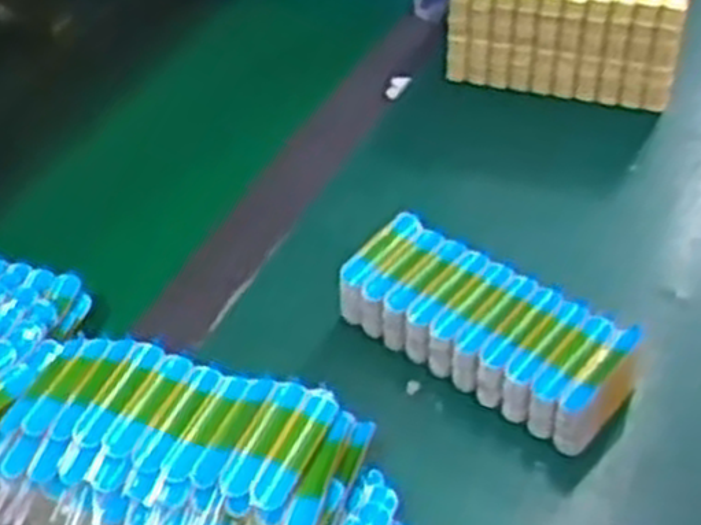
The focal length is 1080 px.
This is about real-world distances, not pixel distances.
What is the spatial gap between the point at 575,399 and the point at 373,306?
4.82 inches

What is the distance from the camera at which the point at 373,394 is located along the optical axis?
1.937ft

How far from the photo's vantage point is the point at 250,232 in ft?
2.284

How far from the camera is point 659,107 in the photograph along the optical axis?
765 millimetres

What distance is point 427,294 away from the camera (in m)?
0.595

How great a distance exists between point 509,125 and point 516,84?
0.111ft

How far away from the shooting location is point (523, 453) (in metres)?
0.563

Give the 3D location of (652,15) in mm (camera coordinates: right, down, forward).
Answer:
(203, -166, 723)

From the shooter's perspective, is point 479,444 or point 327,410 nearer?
point 327,410

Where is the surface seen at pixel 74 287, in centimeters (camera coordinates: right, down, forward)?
(-15.4, 1.4, 59.8)

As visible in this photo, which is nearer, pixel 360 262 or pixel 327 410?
pixel 327 410

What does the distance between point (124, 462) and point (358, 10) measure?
2.850 ft

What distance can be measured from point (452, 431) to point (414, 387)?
0.106 ft

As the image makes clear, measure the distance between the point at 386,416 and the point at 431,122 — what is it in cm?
26.8

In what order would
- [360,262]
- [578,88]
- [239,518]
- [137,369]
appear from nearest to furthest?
[239,518] < [137,369] < [360,262] < [578,88]

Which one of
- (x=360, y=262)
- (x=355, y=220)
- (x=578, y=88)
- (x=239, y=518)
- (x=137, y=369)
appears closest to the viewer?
(x=239, y=518)

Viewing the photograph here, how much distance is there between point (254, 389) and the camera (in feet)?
1.628

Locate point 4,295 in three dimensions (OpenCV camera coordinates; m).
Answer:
(-0.183, 0.018, 0.566)

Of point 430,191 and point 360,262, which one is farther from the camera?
point 430,191

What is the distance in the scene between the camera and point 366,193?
0.714m

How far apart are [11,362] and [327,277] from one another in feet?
0.662

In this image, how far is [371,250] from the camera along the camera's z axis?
2.045 feet

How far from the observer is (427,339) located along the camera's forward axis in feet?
1.911
